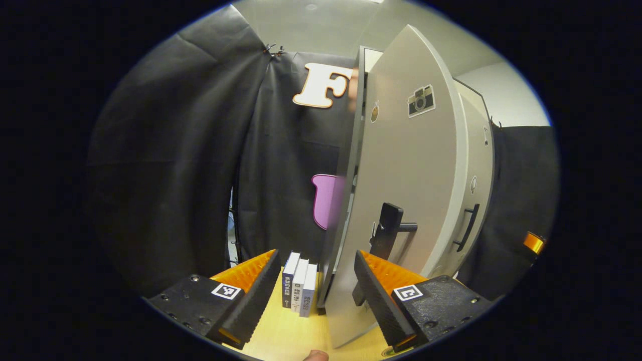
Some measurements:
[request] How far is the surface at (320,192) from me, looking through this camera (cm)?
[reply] Approximately 70.3 cm.
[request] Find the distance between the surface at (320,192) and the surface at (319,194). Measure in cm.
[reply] My estimate is 1.1 cm.
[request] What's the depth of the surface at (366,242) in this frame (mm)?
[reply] The surface at (366,242) sits about 236 mm away.
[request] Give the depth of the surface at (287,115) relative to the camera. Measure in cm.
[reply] The surface at (287,115) sits about 64.6 cm away.
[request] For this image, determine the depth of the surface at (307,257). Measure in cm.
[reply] Maybe 74.2 cm.
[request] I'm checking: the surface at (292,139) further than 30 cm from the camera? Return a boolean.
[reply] True
